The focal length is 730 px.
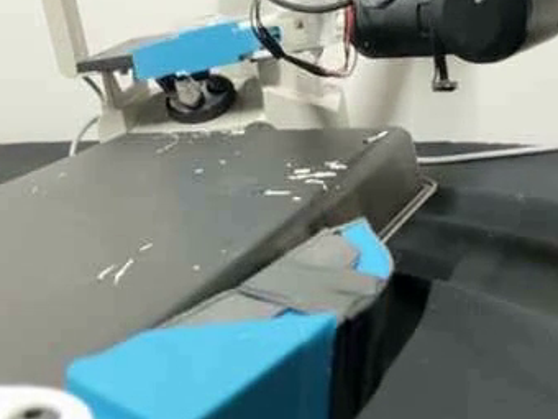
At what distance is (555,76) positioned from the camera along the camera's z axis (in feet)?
2.383

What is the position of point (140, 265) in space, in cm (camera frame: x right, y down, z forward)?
(-6.2, 2.5, 32.6)

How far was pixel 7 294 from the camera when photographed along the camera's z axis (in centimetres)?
31.9

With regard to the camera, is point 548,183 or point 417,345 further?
point 548,183

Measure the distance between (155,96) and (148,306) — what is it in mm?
496

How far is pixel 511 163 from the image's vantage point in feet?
2.295

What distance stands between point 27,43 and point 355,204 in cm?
94.8

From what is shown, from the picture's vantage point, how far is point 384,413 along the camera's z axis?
385mm

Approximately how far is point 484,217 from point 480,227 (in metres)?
0.021

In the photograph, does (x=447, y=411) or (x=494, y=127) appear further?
(x=494, y=127)

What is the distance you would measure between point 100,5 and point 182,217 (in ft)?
2.497

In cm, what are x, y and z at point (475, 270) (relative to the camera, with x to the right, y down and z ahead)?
(13.4, 4.1, 51.4)

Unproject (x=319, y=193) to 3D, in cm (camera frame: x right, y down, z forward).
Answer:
(2.1, -0.9, 38.0)

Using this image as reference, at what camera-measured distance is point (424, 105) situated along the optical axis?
0.816 metres

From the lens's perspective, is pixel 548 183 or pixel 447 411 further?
pixel 548 183

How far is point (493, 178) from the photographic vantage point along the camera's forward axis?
670mm

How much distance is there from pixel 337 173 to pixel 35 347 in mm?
195

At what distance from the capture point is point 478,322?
1.469 feet

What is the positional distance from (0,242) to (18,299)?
90 millimetres

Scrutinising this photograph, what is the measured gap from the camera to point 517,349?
1.368 feet

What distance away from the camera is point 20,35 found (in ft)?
3.894
